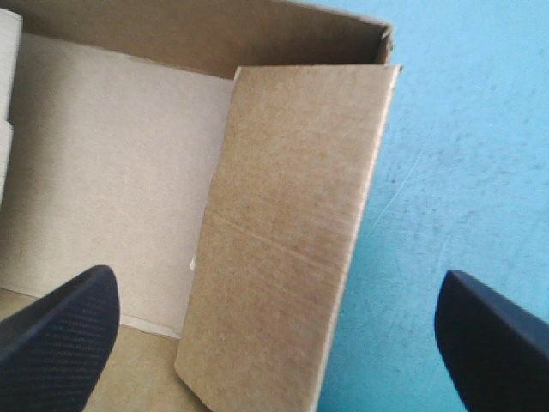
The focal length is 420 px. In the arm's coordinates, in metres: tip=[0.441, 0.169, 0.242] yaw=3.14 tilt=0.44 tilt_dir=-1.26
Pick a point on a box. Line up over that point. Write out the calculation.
Box: pixel (197, 139)
Spot straight below the gripper: (295, 270)
Error right in the picture ≈ -0.076 m
Error up in the picture ≈ 0.072 m
Picture right, in the arm's axes = (cos(yaw), sin(yaw)) = (cos(3.14), sin(3.14)) = (-1.000, 0.002)
Picture up, in the arm's axes = (-sin(yaw), cos(yaw)) = (-0.002, -1.000)
Move = error right × picture right + error up × picture up = -0.076 × (-1.000, 0.002) + 0.072 × (-0.002, -1.000) = (0.076, -0.072) m
New position = tip + move = (0.441, 0.169) + (0.076, -0.072) = (0.517, 0.097) m
Length of the move = √(0.076² + (-0.072)²) = 0.105 m
Lined up to begin with (within 0.02 m)? 0.105 ≥ 0.02, so no
